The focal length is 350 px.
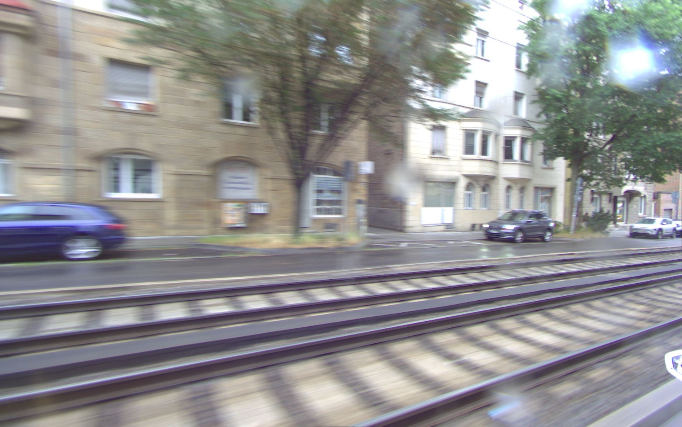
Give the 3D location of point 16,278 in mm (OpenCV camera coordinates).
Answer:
(-6351, 1162, 6781)

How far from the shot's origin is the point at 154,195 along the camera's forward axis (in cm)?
1415

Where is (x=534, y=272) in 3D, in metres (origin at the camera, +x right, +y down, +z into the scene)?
(4.61, 1.31, 8.43)

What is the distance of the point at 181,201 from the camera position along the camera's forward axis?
14.3m

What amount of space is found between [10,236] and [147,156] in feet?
20.8

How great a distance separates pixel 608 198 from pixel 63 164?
132 feet

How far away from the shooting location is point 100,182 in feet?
42.6

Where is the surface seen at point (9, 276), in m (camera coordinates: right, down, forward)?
(-6.67, 1.16, 6.98)

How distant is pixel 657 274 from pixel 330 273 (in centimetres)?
770

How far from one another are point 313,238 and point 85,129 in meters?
9.03

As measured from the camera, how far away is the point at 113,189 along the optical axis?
13.5m

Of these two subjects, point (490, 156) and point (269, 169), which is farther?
point (490, 156)

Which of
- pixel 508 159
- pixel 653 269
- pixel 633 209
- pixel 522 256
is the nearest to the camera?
pixel 653 269

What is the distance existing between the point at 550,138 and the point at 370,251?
1700 cm

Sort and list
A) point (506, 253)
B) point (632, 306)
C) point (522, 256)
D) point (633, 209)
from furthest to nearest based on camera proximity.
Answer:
point (633, 209) → point (506, 253) → point (522, 256) → point (632, 306)

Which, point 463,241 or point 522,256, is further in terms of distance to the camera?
point 463,241

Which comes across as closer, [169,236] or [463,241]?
[169,236]

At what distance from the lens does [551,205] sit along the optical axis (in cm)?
2816

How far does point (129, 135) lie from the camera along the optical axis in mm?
13277

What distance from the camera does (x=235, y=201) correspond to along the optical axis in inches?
599

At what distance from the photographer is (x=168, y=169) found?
1399 cm

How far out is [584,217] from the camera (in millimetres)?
24553

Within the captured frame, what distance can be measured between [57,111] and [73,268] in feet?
21.6
